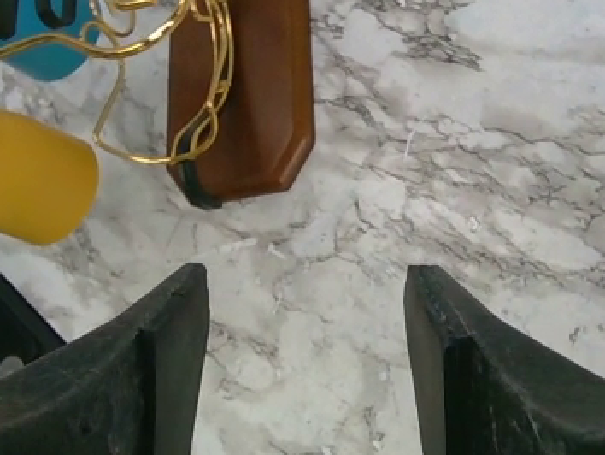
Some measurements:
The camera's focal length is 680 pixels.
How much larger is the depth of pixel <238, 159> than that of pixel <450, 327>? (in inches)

17.3

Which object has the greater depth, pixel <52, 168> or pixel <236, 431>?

pixel <236, 431>

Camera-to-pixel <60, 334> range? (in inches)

24.1

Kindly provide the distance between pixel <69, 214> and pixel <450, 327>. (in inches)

15.8

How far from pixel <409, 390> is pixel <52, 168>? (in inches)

11.0

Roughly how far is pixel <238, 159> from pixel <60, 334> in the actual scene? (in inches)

9.1

